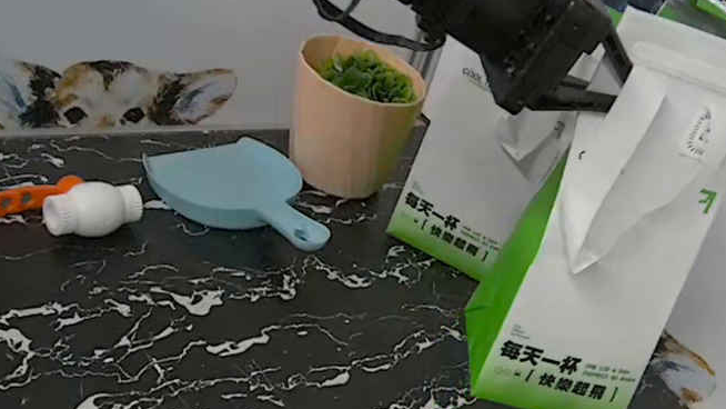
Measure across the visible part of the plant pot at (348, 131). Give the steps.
True size ≈ 11.7 cm
Opposite edges: (294, 100), (406, 137)
Size in the image = √((406 - 294)² + (137 - 100)²) = 118 px
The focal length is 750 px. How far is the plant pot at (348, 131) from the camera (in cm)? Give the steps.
Depth = focal length × true size / size in the image = 750 × 11.7 / 118 = 74.4 cm
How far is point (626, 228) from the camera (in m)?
0.515
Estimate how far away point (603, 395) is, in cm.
62.1
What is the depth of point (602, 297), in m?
0.562
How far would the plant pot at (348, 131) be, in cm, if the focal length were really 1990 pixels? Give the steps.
Depth = focal length × true size / size in the image = 1990 × 11.7 / 118 = 197.3 cm
